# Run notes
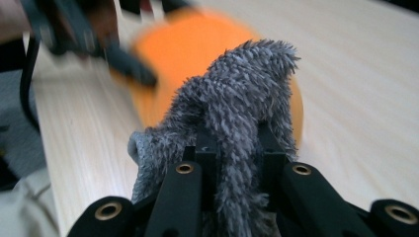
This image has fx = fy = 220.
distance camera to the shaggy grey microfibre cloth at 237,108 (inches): 3.2
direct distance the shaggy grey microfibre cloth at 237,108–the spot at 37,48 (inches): 12.4
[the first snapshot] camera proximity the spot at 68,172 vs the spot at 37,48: spot at 68,172
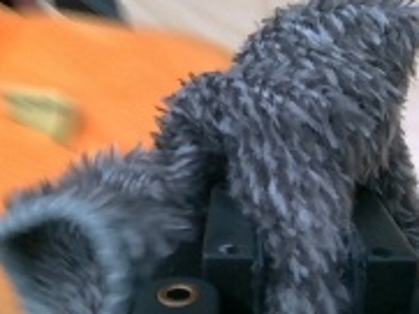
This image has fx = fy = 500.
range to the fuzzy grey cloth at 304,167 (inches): 3.0
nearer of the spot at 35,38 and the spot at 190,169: spot at 190,169
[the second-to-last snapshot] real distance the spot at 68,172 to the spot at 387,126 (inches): 13.1
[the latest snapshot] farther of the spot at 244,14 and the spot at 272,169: spot at 244,14
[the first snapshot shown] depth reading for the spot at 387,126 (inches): 9.0
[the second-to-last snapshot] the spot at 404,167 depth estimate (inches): 7.9
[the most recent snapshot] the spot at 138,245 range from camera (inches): 3.3
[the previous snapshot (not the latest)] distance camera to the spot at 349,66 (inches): 11.6
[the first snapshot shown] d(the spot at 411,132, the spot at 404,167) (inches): 1.9
